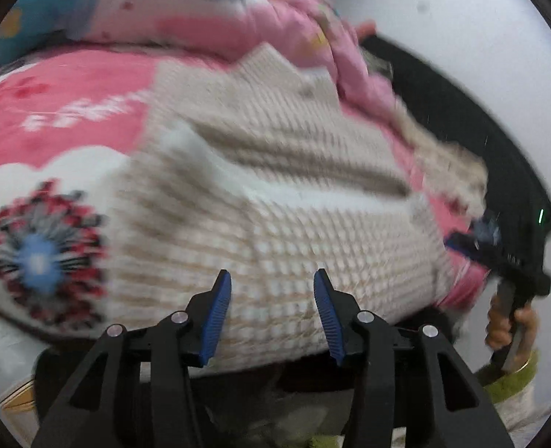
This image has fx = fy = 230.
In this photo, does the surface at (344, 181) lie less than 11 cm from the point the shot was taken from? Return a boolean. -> false
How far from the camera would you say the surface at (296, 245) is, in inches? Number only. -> 6.7
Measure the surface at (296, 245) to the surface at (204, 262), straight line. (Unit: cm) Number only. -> 6.9
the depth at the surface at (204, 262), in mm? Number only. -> 143
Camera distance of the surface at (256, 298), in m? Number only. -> 0.148
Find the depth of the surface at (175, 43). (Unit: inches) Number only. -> 14.1
